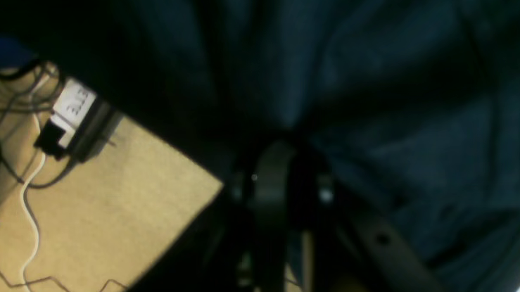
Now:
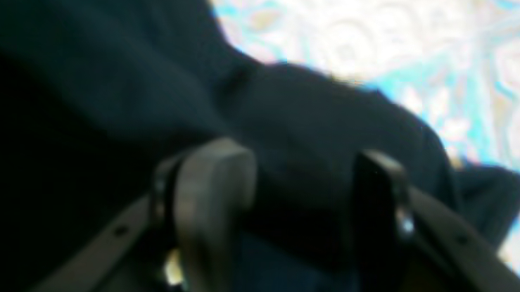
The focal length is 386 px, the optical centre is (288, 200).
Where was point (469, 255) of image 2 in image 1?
on the gripper
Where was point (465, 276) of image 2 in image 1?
on the gripper
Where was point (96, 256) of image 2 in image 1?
on the gripper
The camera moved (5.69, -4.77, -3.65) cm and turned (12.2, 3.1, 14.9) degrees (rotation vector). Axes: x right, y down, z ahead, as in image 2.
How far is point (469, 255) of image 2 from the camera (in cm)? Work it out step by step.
Match in image 1: it moves with the camera, so can't triangulate
Depth ≈ 7.5 cm
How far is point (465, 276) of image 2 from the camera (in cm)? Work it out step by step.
Match in image 1: it moves with the camera, so can't triangulate
Depth ≈ 6.9 cm
